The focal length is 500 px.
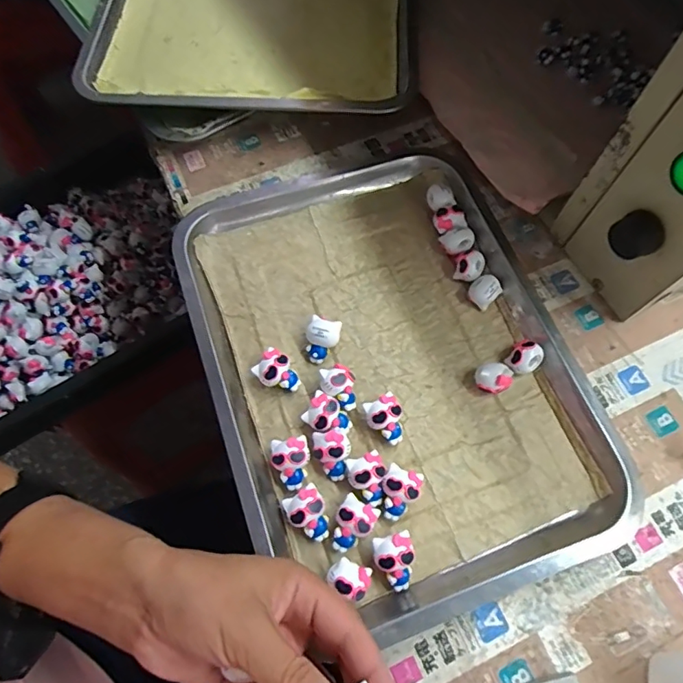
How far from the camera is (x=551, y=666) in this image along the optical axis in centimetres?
32.0

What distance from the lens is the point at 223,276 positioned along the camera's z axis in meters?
0.411

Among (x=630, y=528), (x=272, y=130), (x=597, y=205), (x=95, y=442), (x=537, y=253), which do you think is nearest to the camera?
(x=630, y=528)

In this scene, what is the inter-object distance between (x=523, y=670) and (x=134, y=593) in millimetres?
243

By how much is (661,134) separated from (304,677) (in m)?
0.364

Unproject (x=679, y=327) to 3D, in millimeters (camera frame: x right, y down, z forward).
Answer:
(275, -11, 408)

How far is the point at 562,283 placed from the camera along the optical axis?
422 millimetres

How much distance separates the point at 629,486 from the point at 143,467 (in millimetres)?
636

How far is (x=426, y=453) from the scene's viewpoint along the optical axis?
364 millimetres

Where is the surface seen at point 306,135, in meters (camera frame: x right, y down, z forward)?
(-0.033, -0.198, 0.479)

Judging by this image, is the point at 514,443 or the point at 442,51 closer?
the point at 514,443

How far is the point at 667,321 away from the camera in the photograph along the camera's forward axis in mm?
410

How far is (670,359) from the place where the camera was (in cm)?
39.8

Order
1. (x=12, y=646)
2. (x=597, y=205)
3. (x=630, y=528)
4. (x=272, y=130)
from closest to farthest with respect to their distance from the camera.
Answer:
(x=12, y=646) → (x=630, y=528) → (x=597, y=205) → (x=272, y=130)

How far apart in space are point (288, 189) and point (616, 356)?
303 mm

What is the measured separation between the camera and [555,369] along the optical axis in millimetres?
380

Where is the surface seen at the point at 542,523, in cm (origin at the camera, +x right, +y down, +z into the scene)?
(13.9, 12.6, 34.7)

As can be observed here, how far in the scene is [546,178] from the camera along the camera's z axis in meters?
0.444

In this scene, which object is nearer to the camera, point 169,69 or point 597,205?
point 597,205

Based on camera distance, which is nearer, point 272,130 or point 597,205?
point 597,205

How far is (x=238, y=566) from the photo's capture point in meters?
0.263

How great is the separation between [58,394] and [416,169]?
1.450 feet

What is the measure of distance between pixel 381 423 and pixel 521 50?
0.417m
